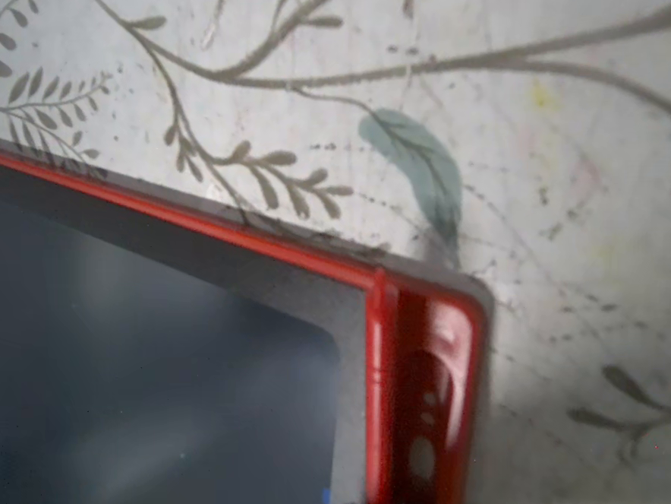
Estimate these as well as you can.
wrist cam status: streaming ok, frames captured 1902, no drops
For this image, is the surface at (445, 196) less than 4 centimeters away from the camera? nope
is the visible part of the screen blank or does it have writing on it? Blank
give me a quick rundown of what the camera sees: A flat device with a dark panel, grey border and red frame is partly in view at the lower left. It's on a light surface printed with leafy branches, including one blue-green leaf, and the surface has some small marks and stains.
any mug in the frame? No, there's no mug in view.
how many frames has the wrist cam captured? 1902 frames
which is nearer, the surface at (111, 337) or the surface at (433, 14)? surface at (433, 14)
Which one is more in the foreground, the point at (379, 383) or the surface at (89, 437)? point at (379, 383)
